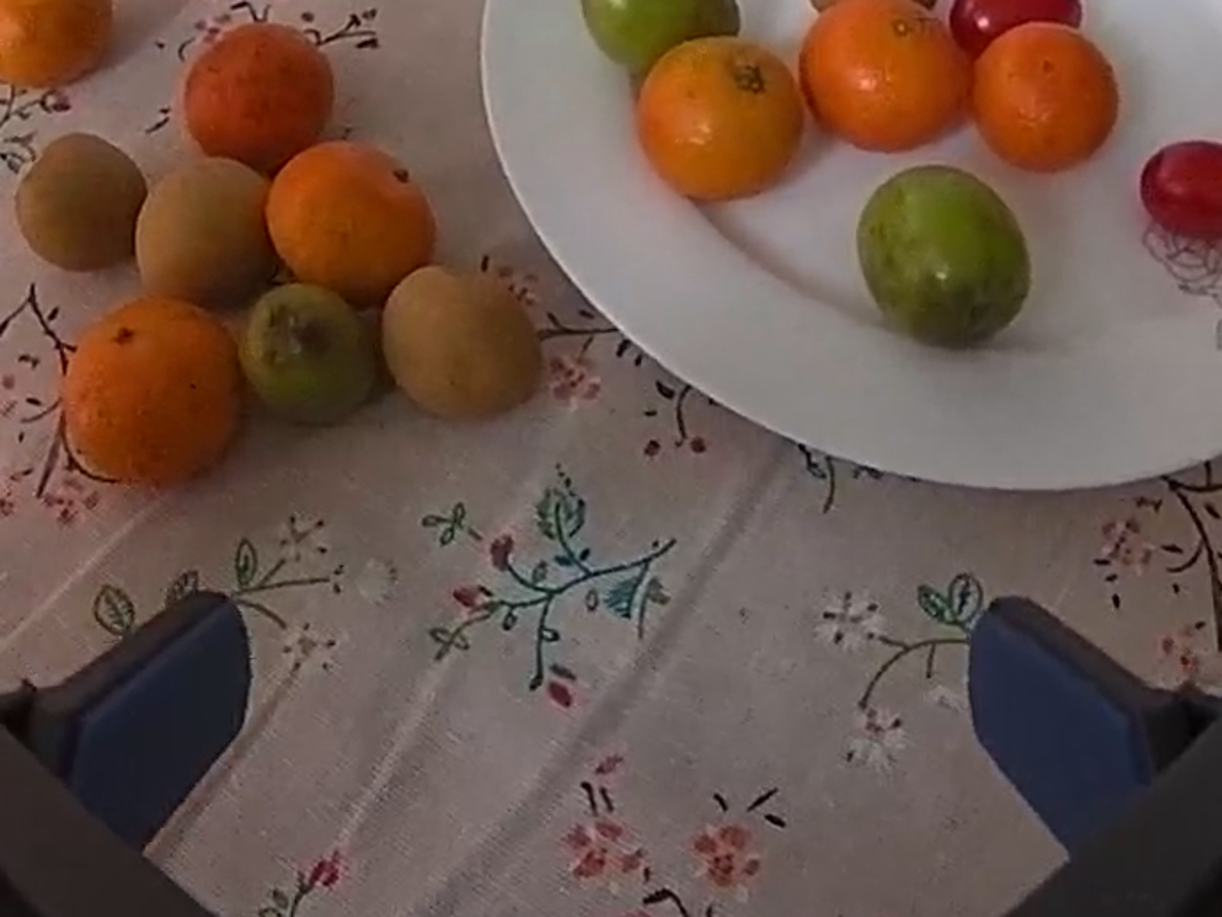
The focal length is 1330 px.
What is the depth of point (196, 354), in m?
0.222
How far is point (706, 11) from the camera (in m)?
0.259
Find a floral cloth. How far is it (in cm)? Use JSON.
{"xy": [604, 676], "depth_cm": 21.4}
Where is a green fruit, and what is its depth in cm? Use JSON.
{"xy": [940, 242], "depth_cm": 22.4}
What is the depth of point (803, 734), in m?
0.208
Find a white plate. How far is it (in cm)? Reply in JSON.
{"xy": [1146, 354], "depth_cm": 23.4}
